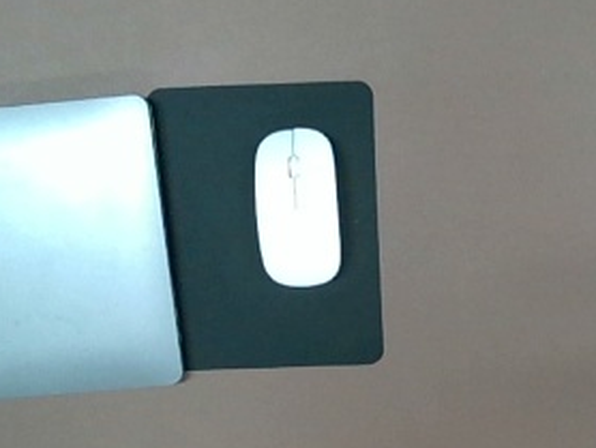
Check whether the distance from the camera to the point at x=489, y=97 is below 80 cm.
yes
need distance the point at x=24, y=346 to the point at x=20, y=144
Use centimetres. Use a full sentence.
A straight line from the point at x=24, y=346 to the point at x=20, y=144 would be 14.8 cm long.
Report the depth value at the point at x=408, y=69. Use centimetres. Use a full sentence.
The depth at the point at x=408, y=69 is 60.5 cm.
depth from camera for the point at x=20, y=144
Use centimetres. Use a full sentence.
Looking through the camera, the point at x=20, y=144 is about 63.9 cm away.
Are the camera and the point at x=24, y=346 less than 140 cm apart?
yes
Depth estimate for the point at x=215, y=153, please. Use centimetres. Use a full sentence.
Looking through the camera, the point at x=215, y=153 is about 62.7 cm away.
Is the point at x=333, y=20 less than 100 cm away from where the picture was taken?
yes
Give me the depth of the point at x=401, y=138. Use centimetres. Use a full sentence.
The distance from the camera to the point at x=401, y=138 is 60.9 cm.
